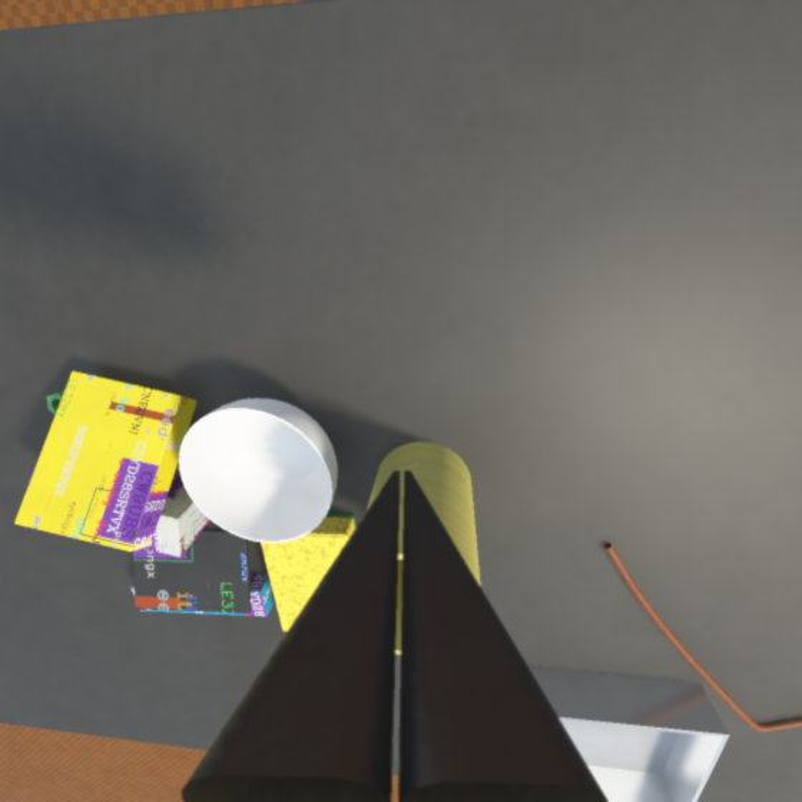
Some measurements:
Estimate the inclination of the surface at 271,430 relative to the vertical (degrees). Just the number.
90

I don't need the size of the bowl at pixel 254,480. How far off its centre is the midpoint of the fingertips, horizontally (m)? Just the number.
0.14

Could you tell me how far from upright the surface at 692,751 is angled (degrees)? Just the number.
0

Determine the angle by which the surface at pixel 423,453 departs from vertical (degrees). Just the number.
0

